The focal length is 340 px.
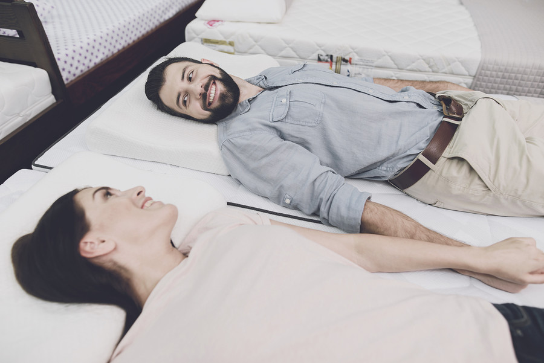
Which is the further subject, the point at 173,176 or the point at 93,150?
the point at 93,150

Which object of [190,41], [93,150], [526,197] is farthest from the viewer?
[190,41]

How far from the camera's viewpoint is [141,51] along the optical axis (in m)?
2.23

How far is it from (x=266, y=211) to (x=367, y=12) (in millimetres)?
1689

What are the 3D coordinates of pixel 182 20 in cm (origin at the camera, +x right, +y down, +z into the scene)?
(-71, -127, 266)

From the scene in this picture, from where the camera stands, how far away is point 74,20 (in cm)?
202

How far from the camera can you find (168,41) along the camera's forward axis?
2.54 metres

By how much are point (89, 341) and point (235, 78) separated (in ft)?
3.59

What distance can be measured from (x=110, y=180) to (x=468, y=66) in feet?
5.85

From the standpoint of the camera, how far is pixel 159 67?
1.41 meters

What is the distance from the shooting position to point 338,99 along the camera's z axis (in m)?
1.23

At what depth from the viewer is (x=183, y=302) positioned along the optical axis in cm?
70

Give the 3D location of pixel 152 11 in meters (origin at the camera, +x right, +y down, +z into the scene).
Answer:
(-0.81, -1.16, 2.29)

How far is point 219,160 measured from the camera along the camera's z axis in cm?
127

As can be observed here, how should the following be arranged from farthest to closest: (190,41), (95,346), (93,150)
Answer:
(190,41) → (93,150) → (95,346)

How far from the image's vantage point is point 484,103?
3.96 ft

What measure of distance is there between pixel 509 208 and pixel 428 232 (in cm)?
32

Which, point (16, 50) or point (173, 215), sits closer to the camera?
point (173, 215)

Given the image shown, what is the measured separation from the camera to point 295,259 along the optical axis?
2.39 ft

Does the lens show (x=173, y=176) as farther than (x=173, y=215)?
Yes

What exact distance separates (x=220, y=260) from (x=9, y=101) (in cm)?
131

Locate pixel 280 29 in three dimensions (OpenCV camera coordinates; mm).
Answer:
(48, -898, 1993)

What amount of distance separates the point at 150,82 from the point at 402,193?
1.09 m
